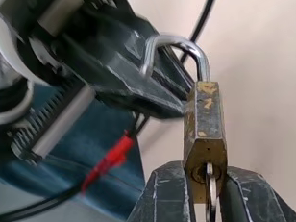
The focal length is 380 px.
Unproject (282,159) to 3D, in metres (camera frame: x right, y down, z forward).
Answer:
(0.082, 0.029, 0.222)

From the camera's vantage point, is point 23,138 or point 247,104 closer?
point 23,138

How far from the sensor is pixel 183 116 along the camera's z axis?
0.378ft

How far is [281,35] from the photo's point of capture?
28.4 centimetres

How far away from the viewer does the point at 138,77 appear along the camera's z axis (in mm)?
123

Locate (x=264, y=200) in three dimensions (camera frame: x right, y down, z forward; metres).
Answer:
(0.024, 0.018, 0.075)

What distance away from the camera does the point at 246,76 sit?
0.29 m

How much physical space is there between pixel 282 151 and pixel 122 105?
13.0 cm

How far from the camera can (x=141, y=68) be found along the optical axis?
0.12 m

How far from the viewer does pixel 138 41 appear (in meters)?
0.13

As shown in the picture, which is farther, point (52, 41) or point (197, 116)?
point (52, 41)

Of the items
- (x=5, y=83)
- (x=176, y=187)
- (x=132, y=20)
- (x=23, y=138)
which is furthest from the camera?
(x=5, y=83)

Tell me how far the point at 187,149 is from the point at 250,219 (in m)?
0.03

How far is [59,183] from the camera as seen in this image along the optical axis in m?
0.64

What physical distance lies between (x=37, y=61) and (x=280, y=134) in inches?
5.91

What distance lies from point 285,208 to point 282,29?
0.24 m

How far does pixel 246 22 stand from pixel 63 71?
205 mm

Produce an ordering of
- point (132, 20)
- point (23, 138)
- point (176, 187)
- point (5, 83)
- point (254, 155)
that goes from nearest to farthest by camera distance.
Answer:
point (176, 187) < point (132, 20) < point (23, 138) < point (254, 155) < point (5, 83)

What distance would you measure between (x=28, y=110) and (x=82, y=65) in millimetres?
203

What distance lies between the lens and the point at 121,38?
0.14 meters

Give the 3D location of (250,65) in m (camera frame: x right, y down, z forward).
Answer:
(0.080, -0.035, 0.294)

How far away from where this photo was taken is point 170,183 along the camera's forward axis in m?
0.08

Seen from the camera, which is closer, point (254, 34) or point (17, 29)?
point (17, 29)
